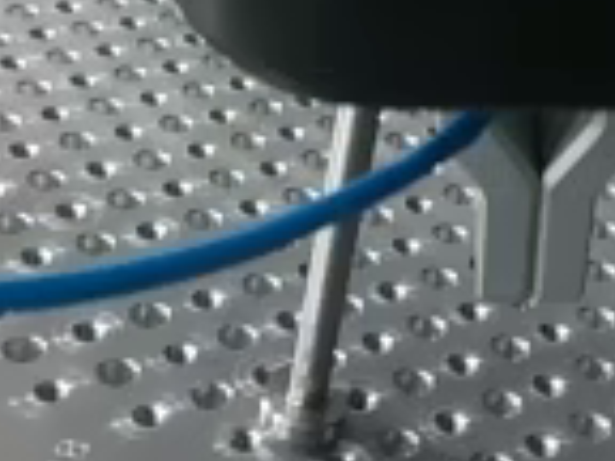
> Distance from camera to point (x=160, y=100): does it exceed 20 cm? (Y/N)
Y.
